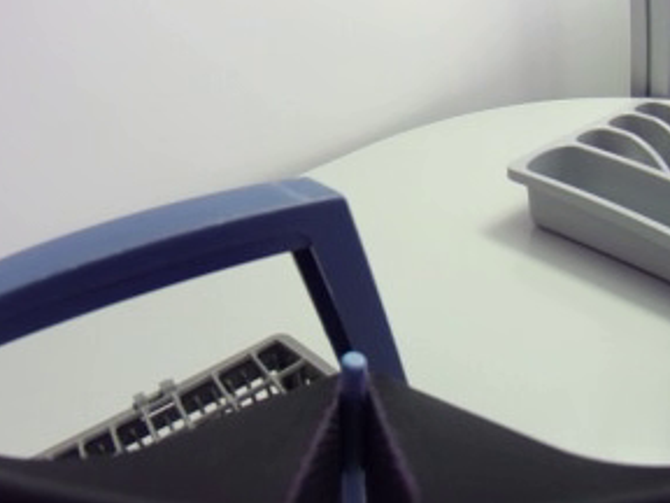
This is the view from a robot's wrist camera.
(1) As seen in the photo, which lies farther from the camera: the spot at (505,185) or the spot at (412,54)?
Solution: The spot at (412,54).
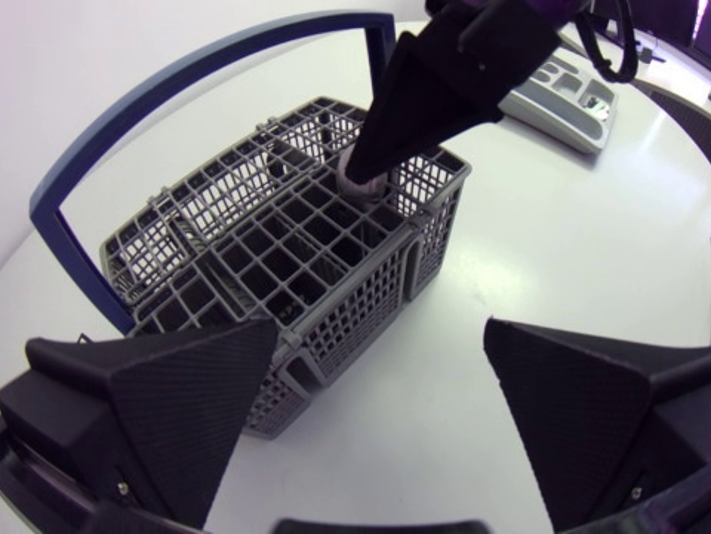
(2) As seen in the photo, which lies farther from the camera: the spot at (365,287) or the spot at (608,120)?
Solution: The spot at (608,120).
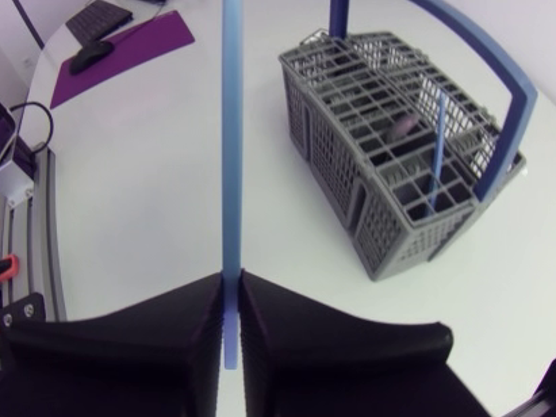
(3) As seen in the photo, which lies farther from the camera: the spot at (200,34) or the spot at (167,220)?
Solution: The spot at (200,34).
